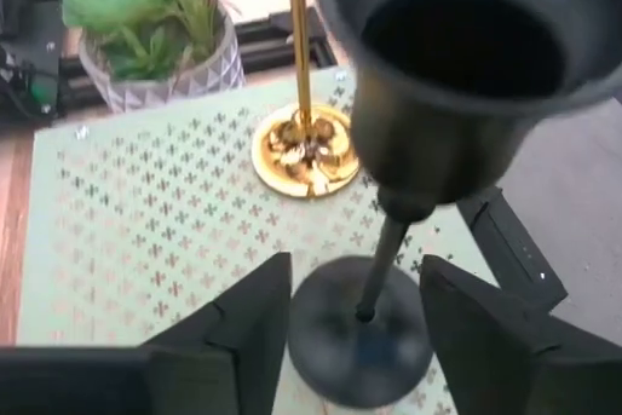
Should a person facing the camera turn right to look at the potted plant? yes
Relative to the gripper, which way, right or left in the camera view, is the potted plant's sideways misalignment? left
